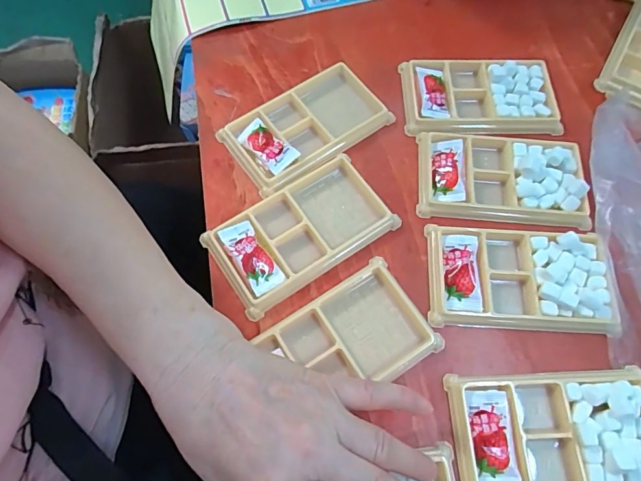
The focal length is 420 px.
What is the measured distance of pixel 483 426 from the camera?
0.896 ft

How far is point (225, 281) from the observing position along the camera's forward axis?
0.318 m

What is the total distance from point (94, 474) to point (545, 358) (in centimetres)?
32.8

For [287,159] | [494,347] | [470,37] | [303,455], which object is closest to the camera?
[303,455]

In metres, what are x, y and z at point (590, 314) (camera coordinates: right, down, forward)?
(0.192, 0.052, 0.296)

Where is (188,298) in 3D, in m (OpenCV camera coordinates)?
(-0.080, 0.035, 0.253)

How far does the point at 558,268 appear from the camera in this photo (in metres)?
0.311

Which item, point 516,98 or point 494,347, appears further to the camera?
point 516,98

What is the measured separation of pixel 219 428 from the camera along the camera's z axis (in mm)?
218

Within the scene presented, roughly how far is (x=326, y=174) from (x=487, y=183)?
0.445 ft

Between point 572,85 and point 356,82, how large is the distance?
0.670ft

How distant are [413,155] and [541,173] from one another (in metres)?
0.105

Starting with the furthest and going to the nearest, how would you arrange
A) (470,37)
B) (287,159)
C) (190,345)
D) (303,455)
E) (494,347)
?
(470,37) → (287,159) → (494,347) → (190,345) → (303,455)

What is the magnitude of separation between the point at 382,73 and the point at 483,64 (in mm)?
92

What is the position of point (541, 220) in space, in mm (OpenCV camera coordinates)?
(177, -16, 334)

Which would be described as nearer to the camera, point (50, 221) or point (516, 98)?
point (50, 221)

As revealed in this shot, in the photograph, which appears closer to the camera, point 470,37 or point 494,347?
point 494,347

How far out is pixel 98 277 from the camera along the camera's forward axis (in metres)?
0.240

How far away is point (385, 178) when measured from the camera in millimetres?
356

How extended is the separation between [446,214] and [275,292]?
0.494 ft

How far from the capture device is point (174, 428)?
0.742ft

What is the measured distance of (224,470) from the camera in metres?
0.213

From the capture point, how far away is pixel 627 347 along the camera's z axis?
0.300 metres
